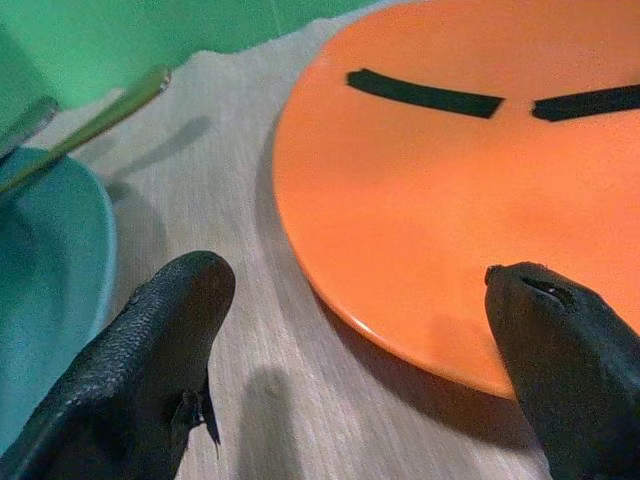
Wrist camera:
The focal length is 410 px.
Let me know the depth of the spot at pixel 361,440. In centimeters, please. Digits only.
11.1
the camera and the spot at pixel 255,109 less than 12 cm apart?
nope
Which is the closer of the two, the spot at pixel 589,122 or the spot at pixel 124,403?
spot at pixel 124,403
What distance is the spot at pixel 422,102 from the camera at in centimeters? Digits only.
19.5
